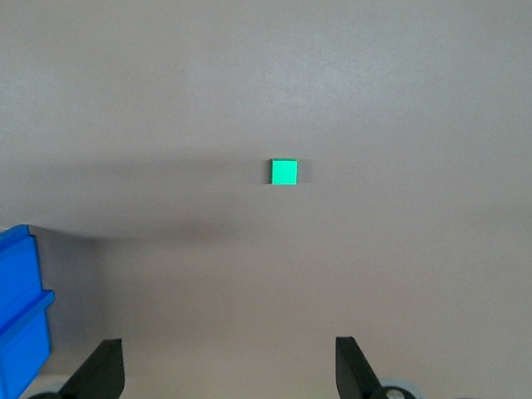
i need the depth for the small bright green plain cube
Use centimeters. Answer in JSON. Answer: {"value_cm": 52}
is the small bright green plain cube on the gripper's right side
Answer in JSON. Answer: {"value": true}
